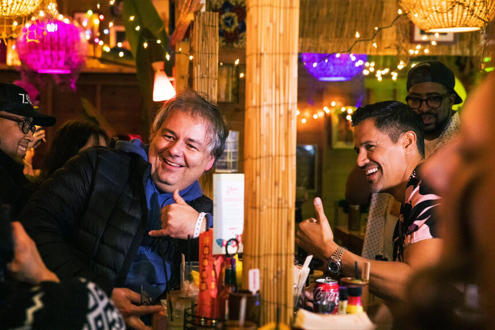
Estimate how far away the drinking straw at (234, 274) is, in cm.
160.4
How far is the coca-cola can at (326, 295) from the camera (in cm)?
176.2
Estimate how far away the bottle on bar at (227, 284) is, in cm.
160.9
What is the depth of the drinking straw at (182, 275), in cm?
192.2
